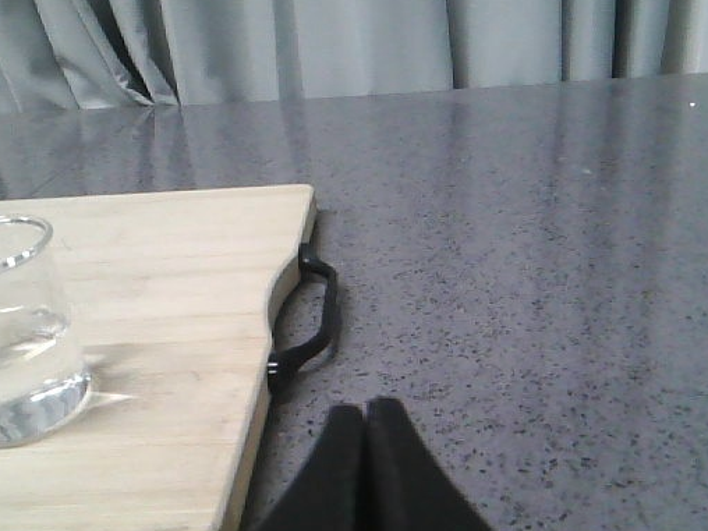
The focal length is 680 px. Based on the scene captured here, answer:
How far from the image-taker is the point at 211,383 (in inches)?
9.47

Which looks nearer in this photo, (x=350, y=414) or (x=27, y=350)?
(x=350, y=414)

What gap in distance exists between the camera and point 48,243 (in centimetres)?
21.8

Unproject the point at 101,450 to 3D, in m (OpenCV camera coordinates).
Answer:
(-0.078, 0.057, 0.215)

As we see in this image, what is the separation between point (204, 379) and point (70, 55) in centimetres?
60.4

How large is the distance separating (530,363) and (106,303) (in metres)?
0.18

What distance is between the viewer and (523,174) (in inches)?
18.26

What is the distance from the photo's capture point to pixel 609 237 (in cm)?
36.5

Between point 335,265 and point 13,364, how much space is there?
0.18 metres

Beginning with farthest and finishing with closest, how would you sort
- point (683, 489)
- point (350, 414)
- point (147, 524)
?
1. point (683, 489)
2. point (147, 524)
3. point (350, 414)

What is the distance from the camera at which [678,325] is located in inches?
11.16

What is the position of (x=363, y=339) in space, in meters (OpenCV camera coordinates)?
(0.004, 0.032, 0.294)

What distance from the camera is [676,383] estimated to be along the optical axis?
25.0 cm

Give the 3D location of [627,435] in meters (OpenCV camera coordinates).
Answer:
(0.092, 0.057, 0.228)

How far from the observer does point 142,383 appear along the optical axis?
0.24 meters

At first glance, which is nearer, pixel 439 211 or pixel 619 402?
pixel 619 402

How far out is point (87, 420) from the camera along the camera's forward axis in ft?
0.75

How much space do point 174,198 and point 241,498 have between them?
0.25 m

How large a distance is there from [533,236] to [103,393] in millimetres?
236

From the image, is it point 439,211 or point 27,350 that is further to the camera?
point 439,211

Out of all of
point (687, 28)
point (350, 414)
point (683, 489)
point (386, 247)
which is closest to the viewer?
point (350, 414)

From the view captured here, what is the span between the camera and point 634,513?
0.651 feet

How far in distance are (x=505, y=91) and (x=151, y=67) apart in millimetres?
368
